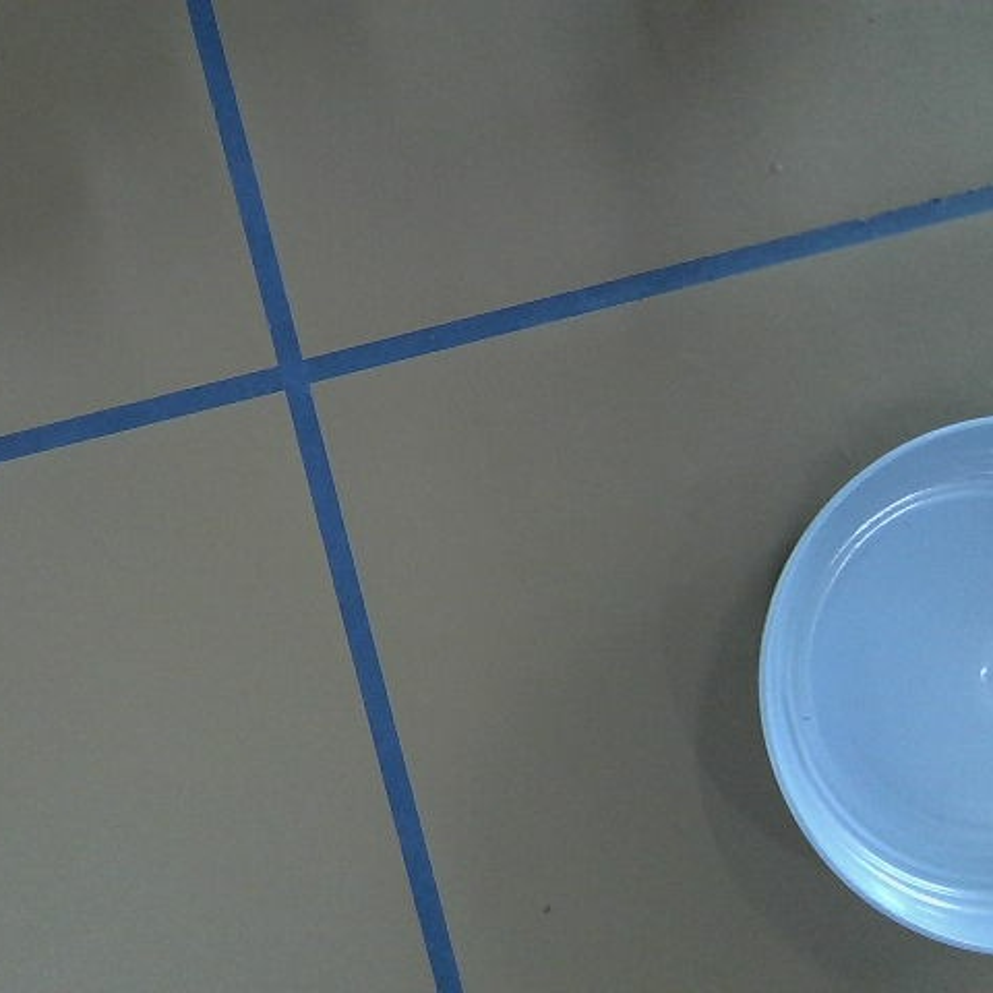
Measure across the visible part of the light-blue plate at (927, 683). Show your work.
Actual span ≈ 17.8 cm
Opposite edges: (893, 449), (893, 919)
Apparent span = 919 - 449 = 470 px
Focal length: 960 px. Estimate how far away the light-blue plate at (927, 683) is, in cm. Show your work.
Depth = focal length · actual span / apparent span = 960 · 17.8 / 470 = 36.4 cm
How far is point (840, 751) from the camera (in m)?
0.375
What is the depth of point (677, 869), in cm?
37.6
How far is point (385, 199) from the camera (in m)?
0.380
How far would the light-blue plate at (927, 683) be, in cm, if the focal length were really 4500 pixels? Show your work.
Depth = focal length · actual span / apparent span = 4500 · 17.8 / 470 = 170.4 cm
